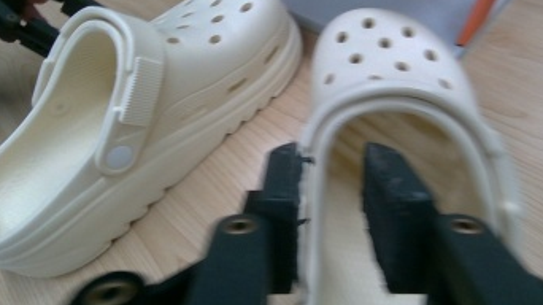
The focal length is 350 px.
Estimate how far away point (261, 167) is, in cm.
24.3
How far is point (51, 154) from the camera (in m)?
0.232
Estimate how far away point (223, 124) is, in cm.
25.1
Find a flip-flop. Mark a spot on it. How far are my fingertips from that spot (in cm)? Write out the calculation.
Where the fingertips would meet: at (331, 174), depth ~ 11.2 cm
Flip-flop: at (151, 86), depth ~ 19.1 cm
Forward = object depth - fingertip depth = 19.1 - 11.2 = 7.9 cm
Right of the fingertips ~ -9.3 cm
Down from the fingertips ~ -4.4 cm
Total distance = sqrt(forward**2 + right**2 + down**2) = sqrt(7.9**2 + (-9.3)**2 + (-4.4)**2) = 13.0 cm
